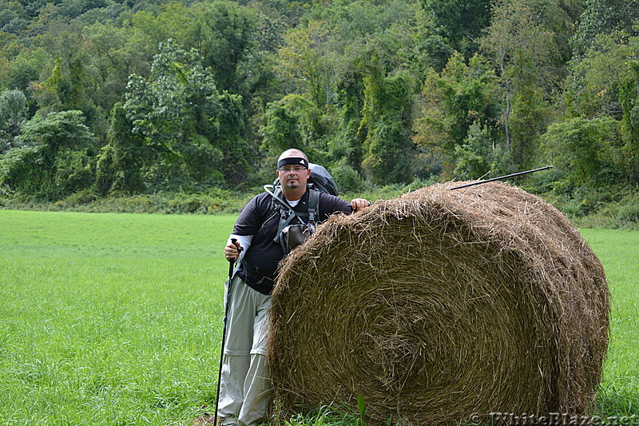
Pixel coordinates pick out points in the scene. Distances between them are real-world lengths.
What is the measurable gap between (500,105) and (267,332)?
125 ft

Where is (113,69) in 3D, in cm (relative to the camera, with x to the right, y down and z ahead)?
(-1762, -1220, 5753)

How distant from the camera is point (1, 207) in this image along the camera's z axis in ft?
150

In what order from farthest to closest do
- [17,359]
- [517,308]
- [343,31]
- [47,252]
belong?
[343,31]
[47,252]
[17,359]
[517,308]

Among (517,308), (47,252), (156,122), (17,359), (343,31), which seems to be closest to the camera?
(517,308)

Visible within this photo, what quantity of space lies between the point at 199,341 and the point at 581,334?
474 cm

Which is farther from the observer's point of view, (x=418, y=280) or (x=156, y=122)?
(x=156, y=122)

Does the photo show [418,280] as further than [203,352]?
No

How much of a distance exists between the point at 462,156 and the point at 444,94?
4.54 m

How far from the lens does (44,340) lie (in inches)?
310

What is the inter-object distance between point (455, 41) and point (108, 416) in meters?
46.6

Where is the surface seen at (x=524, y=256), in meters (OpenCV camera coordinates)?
(1.30, 0.27, 4.27)

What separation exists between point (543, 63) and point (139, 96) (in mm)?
27318

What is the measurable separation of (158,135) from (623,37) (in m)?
30.0

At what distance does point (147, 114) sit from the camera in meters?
47.4

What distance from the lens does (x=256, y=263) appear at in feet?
17.3

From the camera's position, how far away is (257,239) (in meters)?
5.39

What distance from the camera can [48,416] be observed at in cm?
510

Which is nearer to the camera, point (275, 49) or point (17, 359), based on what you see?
point (17, 359)

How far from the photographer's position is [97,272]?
15.9 meters

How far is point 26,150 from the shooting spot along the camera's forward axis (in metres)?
47.7

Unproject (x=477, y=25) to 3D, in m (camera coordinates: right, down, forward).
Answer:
(11.22, -13.29, 47.94)

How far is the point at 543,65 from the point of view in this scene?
134ft
